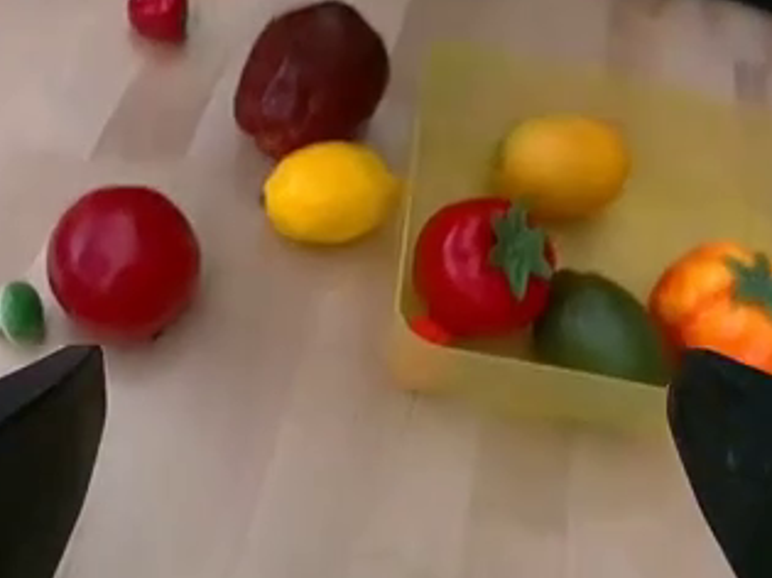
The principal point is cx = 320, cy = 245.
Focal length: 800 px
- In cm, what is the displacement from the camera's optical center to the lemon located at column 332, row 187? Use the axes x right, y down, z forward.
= (0.5, -2.9, 39.3)
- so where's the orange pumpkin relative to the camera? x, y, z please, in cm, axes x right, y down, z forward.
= (19.6, 2.5, 37.7)
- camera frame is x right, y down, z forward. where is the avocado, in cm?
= (12.8, 4.0, 37.1)
